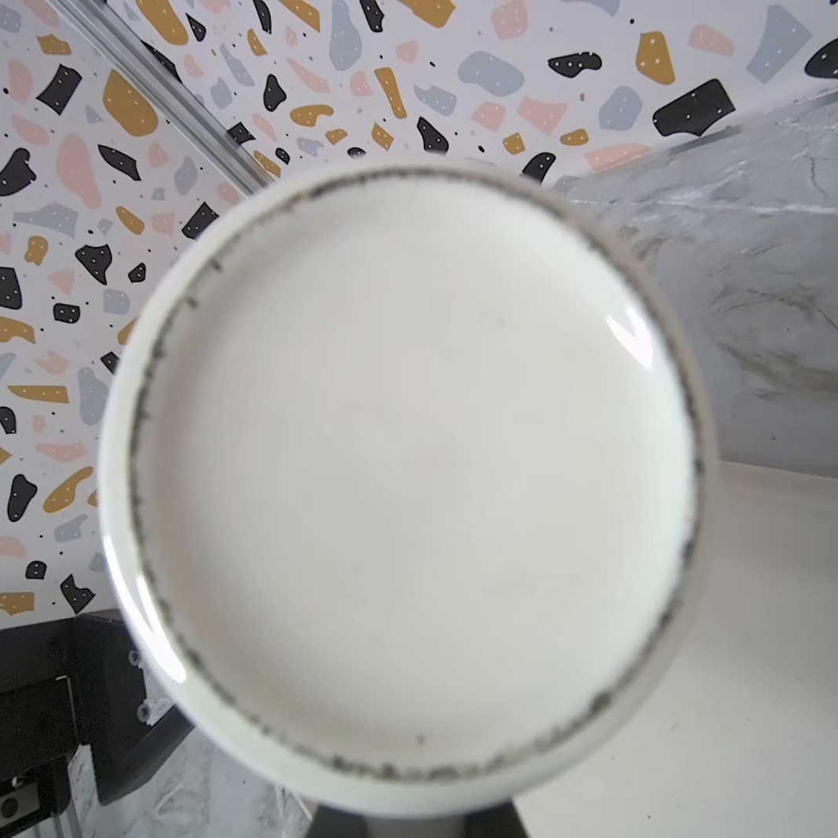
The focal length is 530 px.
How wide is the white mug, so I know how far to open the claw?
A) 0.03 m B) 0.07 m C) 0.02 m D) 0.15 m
B
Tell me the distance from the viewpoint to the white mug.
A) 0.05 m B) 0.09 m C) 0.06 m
C
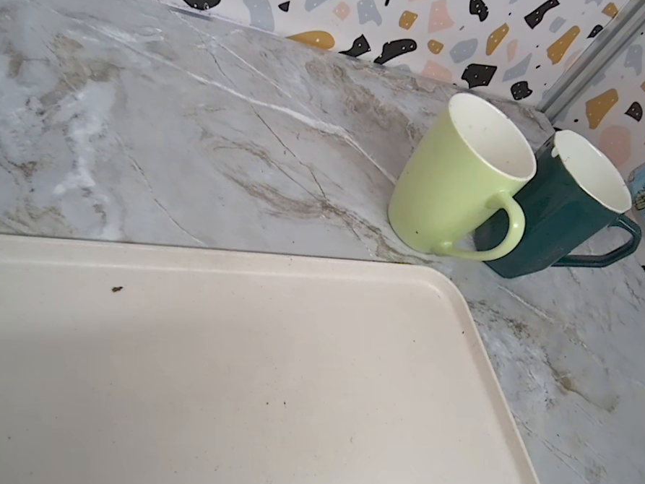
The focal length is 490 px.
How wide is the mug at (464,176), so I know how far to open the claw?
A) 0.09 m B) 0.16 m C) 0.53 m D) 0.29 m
A
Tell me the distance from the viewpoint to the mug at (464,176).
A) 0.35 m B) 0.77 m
A
